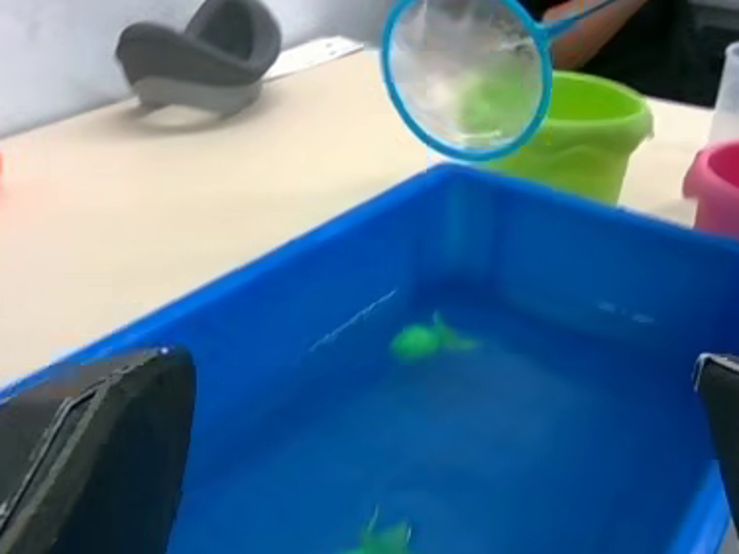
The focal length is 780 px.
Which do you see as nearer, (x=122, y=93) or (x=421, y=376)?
(x=421, y=376)

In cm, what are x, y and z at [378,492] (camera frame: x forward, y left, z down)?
(29.3, -0.3, 8.3)

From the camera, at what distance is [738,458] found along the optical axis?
0.287ft

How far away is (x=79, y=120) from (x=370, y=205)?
1.549ft

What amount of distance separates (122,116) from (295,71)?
0.215 m

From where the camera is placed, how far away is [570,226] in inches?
14.44

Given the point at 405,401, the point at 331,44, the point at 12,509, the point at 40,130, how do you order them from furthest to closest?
the point at 331,44
the point at 40,130
the point at 405,401
the point at 12,509

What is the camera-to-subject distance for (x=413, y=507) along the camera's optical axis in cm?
28.5

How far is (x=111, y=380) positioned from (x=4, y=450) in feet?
0.045

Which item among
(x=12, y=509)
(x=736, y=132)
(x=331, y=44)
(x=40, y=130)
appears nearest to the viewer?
(x=12, y=509)

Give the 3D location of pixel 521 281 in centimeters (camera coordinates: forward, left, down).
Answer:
(39.0, -7.7, 0.2)

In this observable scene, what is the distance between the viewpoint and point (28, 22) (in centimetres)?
70.8

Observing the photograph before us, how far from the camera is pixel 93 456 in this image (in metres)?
0.067

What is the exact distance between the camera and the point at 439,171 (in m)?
0.398

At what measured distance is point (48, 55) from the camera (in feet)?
2.393

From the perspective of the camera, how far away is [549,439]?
32.5cm

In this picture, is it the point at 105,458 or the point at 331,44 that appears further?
the point at 331,44

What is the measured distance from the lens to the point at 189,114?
763 millimetres

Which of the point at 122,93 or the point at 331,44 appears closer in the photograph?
the point at 122,93

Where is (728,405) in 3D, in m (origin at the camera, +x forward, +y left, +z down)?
(0.091, -0.044, 0.016)

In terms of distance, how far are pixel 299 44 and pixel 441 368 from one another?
71.9 cm

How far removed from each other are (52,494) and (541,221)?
13.12 inches
